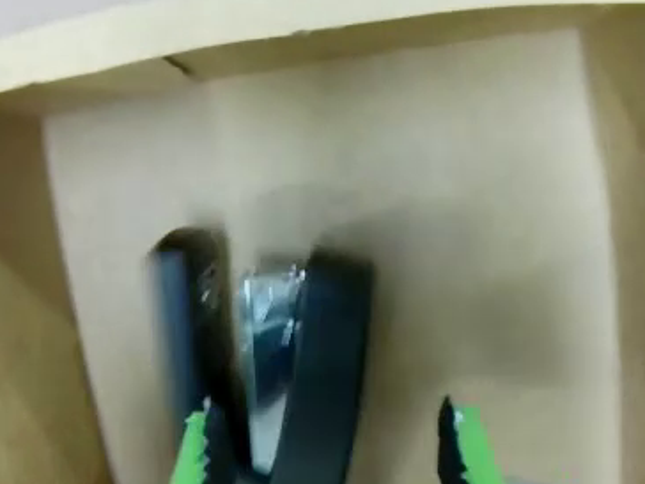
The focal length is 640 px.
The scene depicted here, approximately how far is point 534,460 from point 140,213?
15.5cm

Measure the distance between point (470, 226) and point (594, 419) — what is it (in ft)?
0.260

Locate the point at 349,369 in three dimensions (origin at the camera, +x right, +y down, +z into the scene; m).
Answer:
(0.007, 0.033, 0.165)

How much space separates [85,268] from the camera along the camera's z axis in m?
0.208

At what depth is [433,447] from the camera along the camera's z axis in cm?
20.3

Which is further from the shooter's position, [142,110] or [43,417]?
[142,110]

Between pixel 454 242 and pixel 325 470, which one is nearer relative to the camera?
pixel 325 470

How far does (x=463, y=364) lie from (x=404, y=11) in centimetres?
12.6

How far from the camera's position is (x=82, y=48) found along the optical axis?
11.2 centimetres

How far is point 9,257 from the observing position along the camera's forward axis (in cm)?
17.1

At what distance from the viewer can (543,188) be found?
19.5 cm

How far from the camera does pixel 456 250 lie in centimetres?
19.8

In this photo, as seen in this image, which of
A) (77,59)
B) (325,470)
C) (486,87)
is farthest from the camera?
(486,87)

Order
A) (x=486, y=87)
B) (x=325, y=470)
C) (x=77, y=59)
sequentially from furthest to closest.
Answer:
(x=486, y=87), (x=325, y=470), (x=77, y=59)

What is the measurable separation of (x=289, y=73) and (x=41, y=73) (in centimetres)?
9.6

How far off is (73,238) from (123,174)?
28 mm

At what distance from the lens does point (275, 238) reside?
20.2 centimetres

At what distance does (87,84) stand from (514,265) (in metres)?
0.136

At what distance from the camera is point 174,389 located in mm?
175

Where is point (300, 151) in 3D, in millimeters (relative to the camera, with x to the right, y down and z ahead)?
(-7, -28, 199)

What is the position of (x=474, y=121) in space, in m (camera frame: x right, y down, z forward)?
(0.047, -0.037, 0.194)

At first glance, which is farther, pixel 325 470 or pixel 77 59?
pixel 325 470

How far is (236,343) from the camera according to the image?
0.201 meters
